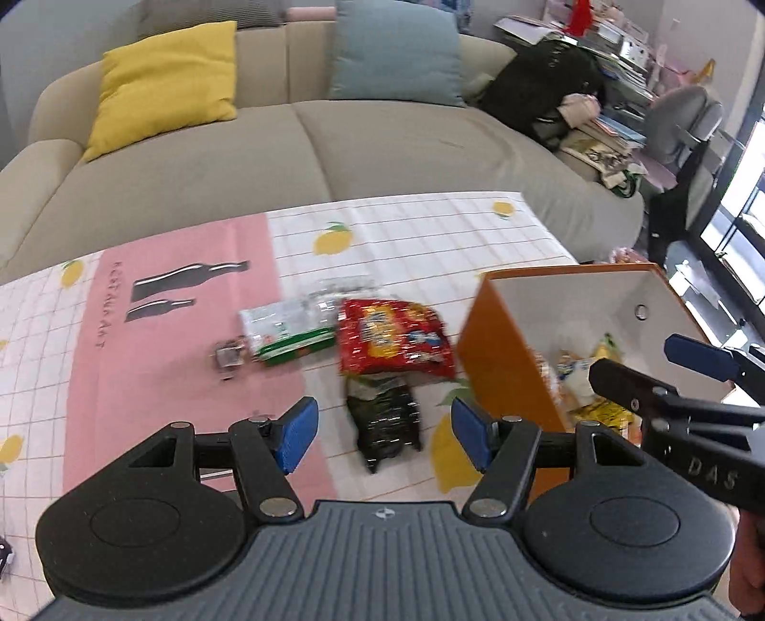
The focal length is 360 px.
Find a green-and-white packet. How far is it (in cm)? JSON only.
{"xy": [288, 330], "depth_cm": 37.6}
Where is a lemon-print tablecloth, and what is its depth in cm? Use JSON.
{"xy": [405, 240], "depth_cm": 51.8}
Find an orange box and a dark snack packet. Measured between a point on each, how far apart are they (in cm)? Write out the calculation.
Orange box: pixel (506, 352), depth ≈ 29.3 cm
Dark snack packet: pixel (386, 423), depth ≈ 30.7 cm
Gap in the image plane ≈ 12.2 cm
Depth gap = 30.7 − 29.3 = 1.4 cm
Total distance = √(gap in the image plane² + depth gap²) = √(12.2² + 1.4²) = 12.3 cm
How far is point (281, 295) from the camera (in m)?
0.420
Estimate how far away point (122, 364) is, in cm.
32.5
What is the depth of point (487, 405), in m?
0.334
